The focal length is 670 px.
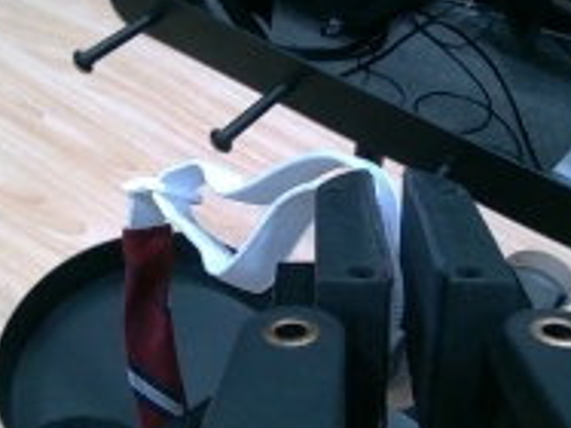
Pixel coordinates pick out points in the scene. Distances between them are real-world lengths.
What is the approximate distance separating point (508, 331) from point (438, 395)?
0.01 meters

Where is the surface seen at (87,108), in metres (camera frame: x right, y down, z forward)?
(-0.154, -0.083, 0.529)

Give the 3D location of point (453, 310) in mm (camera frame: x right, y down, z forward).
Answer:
(20, 11, 77)

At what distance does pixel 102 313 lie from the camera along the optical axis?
1.291ft

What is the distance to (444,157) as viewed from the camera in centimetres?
22.2

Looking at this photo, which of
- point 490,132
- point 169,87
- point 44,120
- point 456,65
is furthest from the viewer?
point 456,65

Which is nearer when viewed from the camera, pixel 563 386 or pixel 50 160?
pixel 563 386

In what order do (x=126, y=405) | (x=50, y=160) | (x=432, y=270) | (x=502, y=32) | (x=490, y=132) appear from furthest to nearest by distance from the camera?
(x=502, y=32) > (x=490, y=132) > (x=50, y=160) > (x=126, y=405) > (x=432, y=270)

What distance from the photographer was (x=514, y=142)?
1523mm

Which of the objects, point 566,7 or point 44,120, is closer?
point 44,120

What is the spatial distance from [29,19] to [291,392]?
24.77 inches

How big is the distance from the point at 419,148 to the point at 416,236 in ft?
0.46

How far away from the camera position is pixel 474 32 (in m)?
1.85

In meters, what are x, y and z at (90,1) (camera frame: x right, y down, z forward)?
(-0.185, -0.203, 0.643)

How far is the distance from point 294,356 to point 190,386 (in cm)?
30.6

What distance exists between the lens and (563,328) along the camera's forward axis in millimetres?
70

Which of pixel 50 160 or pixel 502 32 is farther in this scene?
pixel 502 32

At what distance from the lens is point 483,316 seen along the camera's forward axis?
0.08 m

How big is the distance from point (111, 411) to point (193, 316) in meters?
0.07

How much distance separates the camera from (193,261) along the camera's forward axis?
41.6 centimetres

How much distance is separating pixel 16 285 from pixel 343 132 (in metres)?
0.26

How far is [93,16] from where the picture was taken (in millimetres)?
623

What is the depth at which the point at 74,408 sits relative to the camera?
0.35 metres
